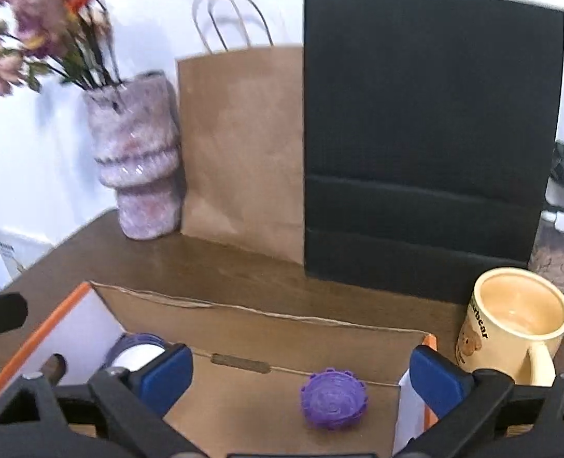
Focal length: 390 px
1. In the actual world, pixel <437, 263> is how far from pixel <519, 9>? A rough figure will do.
27 centimeters.
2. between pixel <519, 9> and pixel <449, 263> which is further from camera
Pixel <449, 263>.
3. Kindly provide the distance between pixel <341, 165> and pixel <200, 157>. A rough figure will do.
22 centimeters.
